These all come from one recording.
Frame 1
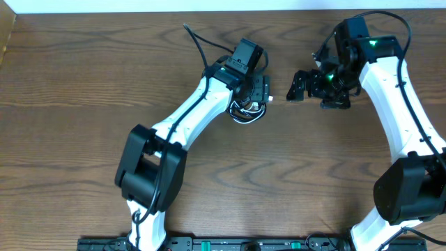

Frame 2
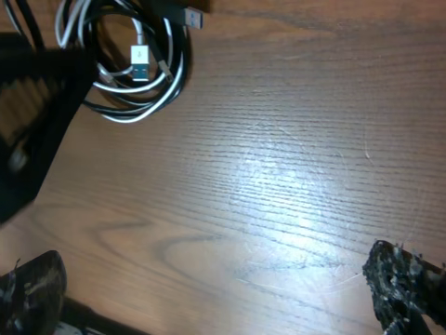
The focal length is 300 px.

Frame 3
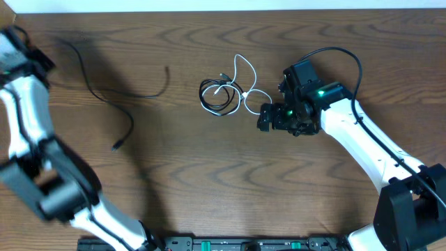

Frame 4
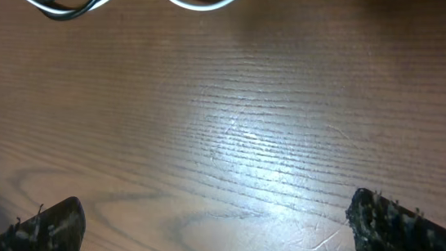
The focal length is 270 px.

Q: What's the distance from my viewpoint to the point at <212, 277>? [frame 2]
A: 328 mm.
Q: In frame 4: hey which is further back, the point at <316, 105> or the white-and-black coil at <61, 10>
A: The white-and-black coil at <61, 10>.
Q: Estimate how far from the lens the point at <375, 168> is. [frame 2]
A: 221 mm.
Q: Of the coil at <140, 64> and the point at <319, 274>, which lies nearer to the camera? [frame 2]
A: The coil at <140, 64>.
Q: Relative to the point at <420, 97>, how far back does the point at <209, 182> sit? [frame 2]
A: 84 mm.
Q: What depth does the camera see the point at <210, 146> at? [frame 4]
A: 200 mm.
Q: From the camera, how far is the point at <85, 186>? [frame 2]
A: 343 mm.
